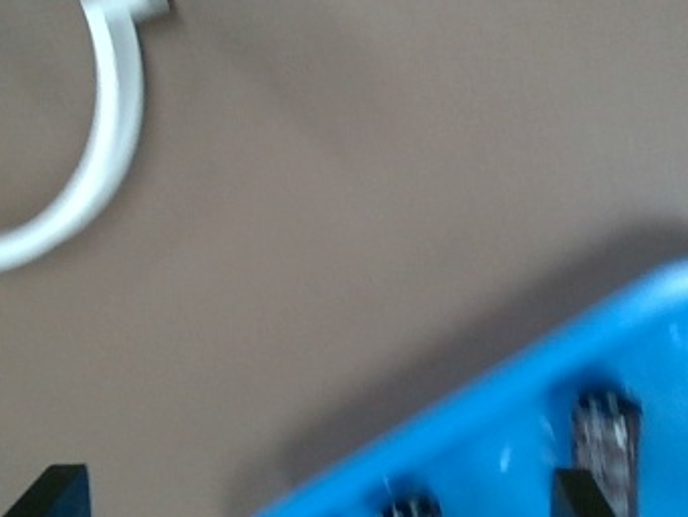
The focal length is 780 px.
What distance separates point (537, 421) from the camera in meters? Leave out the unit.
0.345
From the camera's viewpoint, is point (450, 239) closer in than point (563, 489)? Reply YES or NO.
NO
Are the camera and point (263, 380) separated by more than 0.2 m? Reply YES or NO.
YES
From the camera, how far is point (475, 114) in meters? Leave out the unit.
0.314
